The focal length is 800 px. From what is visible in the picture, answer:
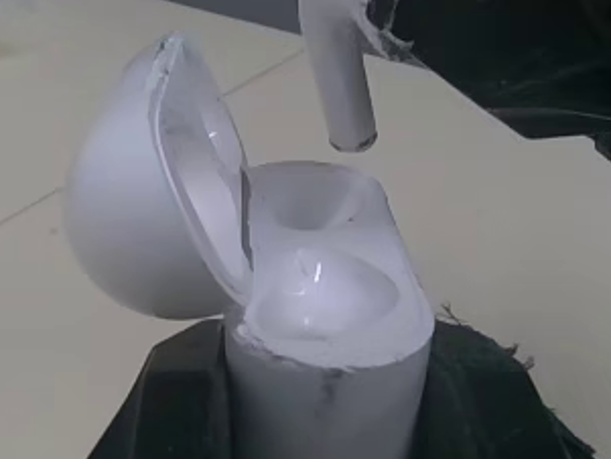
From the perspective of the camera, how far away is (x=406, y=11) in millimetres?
78

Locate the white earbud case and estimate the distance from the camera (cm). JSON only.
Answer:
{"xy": [325, 397], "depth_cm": 7.1}

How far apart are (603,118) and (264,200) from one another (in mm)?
39

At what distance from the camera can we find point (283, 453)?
7.6 centimetres

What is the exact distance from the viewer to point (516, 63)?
0.269ft

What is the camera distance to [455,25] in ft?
0.260

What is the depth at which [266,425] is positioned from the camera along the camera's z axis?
7.5 cm

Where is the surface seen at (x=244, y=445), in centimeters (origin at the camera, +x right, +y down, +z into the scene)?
(-0.6, 2.2, 7.8)

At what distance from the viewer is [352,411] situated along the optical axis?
0.238 ft

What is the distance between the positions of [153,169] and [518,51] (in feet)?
0.123

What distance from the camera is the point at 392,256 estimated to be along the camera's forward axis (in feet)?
0.279

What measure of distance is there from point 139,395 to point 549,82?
0.051 metres

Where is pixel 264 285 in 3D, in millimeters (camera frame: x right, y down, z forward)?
(-4, 6, 79)

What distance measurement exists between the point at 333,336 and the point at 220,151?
0.027 m

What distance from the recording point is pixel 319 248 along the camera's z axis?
8.2 centimetres
